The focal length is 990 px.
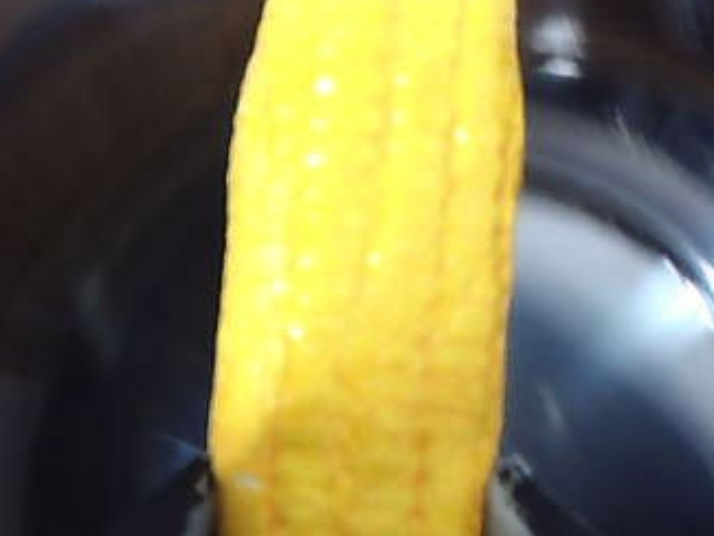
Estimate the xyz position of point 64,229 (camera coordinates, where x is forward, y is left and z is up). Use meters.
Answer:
(0.192, 0.056, 0.007)

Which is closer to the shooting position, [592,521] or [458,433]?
[458,433]

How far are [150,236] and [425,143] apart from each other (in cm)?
9.9

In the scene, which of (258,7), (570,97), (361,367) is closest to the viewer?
(361,367)

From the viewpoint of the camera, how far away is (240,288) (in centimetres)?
12.3

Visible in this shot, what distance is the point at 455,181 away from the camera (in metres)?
0.122

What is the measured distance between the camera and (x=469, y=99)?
125mm

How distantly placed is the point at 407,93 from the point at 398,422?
1.59 inches

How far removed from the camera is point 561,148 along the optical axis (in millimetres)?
218

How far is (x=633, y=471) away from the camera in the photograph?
0.231m

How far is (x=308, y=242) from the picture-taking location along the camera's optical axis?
119 millimetres

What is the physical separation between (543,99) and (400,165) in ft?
0.323

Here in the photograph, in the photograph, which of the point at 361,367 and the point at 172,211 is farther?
the point at 172,211

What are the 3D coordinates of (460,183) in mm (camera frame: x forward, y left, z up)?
(122, -13, 10)

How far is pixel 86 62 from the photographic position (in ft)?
0.584

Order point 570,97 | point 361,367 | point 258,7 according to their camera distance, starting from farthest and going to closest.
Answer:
point 570,97, point 258,7, point 361,367

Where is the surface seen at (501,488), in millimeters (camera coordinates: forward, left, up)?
(118, -17, -27)

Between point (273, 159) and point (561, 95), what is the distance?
0.104m

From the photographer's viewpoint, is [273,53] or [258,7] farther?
[258,7]

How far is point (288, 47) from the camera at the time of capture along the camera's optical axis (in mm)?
125

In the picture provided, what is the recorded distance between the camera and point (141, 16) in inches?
7.01

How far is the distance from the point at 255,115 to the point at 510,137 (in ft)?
0.108

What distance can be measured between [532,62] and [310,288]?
105 mm
